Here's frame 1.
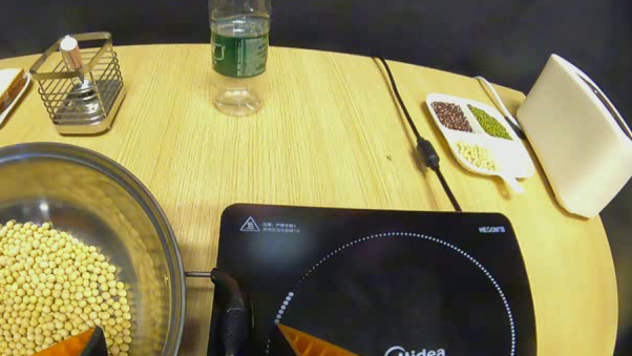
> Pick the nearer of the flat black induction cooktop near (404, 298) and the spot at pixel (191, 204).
flat black induction cooktop near (404, 298)
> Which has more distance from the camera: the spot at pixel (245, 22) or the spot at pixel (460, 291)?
spot at pixel (245, 22)
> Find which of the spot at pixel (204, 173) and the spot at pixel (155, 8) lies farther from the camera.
spot at pixel (155, 8)
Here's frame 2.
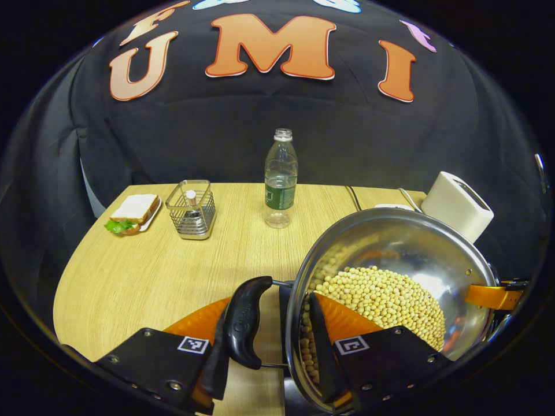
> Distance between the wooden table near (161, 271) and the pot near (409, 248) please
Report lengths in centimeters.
35.4
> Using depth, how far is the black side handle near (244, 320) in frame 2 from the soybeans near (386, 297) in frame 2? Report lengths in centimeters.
16.2
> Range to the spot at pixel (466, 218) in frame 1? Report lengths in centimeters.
29.6
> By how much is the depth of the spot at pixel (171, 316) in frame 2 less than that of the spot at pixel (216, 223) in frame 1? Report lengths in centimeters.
10.7
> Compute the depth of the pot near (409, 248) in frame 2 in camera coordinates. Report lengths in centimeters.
19.5
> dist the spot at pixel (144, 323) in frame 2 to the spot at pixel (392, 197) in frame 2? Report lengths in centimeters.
61.3
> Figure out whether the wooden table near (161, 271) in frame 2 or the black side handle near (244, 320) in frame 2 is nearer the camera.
black side handle
